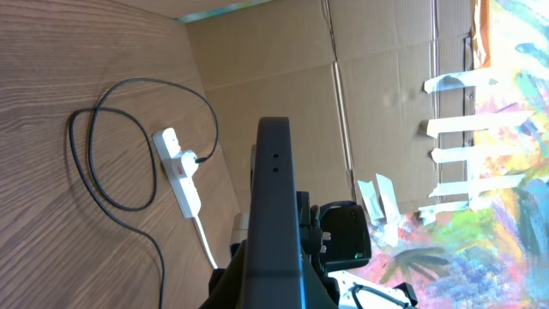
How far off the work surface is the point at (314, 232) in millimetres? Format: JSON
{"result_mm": 302}
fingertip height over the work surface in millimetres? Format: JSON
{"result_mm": 291}
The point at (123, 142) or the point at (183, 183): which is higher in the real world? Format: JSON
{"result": "point at (183, 183)"}
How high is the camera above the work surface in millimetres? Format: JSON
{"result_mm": 311}
